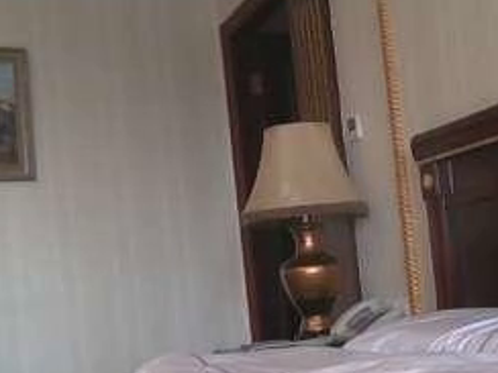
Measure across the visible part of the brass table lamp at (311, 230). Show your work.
True size ≈ 61.2 cm
Edges: (267, 128), (338, 291)
Apparent size = sqrt((338 - 267)^2 + (291 - 128)^2) = 178 px
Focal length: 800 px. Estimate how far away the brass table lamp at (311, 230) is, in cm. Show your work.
Depth = focal length * true size / apparent size = 800 * 61.2 / 178 = 275.1 cm
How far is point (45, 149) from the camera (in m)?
3.704
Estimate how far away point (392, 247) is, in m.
2.679
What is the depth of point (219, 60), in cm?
407.8
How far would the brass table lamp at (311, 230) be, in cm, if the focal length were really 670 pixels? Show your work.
Depth = focal length * true size / apparent size = 670 * 61.2 / 178 = 230.4 cm
